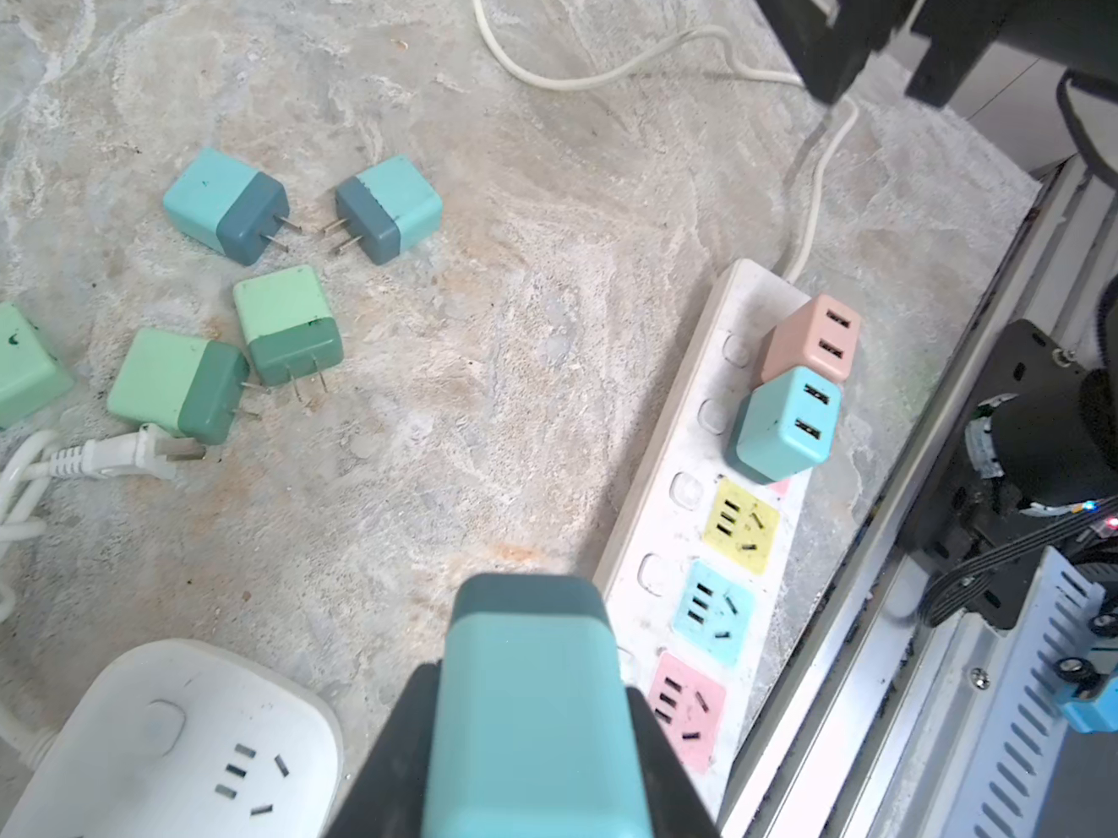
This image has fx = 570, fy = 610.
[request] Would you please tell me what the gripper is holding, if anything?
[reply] The gripper is holding a light blue charger adapter with a darker teal end.
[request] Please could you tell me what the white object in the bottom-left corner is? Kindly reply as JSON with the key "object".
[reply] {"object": "power strip"}
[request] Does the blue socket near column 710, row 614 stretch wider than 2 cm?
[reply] yes
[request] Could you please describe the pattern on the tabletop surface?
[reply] Mottled grey, stone-like
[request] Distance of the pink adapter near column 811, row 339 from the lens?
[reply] 27.0 cm
